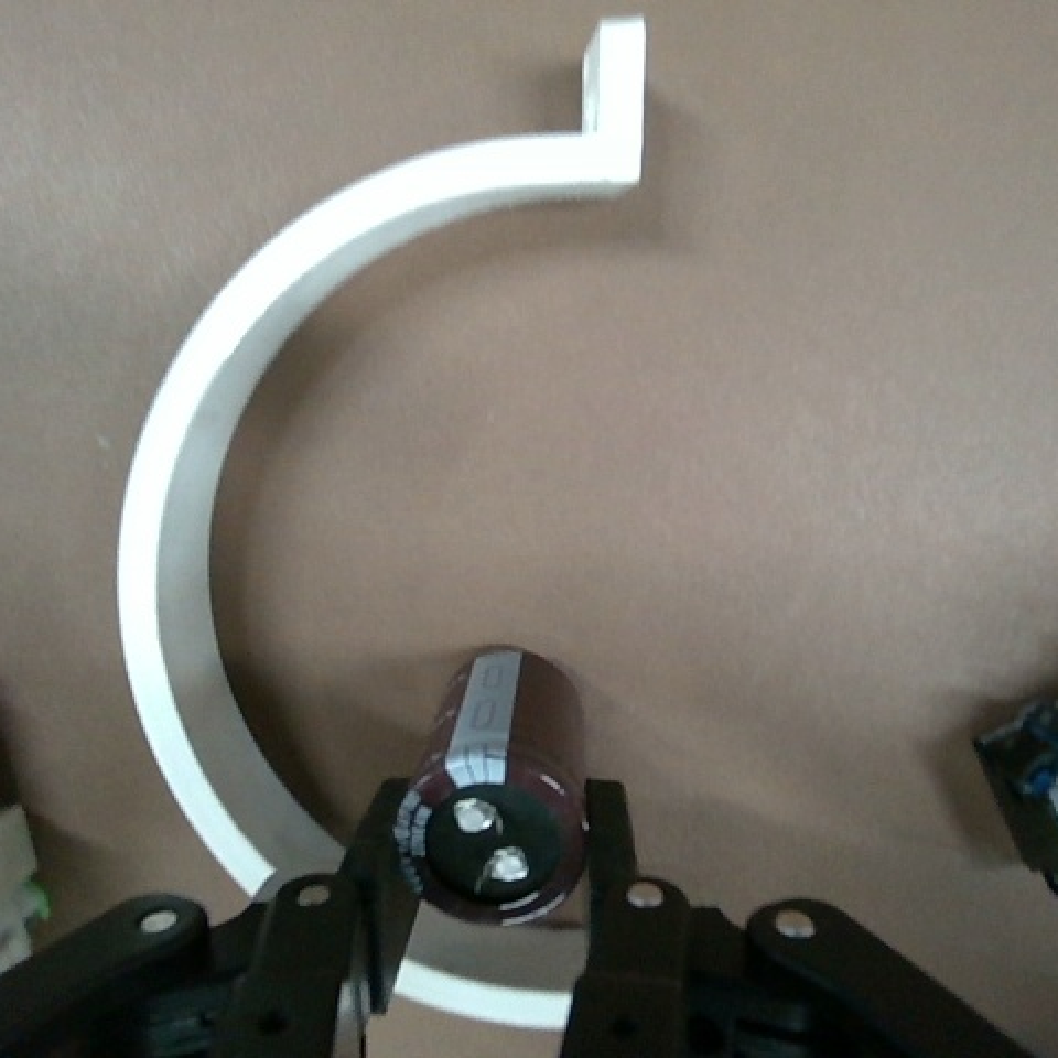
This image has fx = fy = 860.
Q1. From the camera, which is not to the left of the other, the white clip or the capacitor?
A1. The capacitor

Q2. To get the capacitor sliding toward the white clip, which side of it do I hit, right or left, camera view?
A2. Right

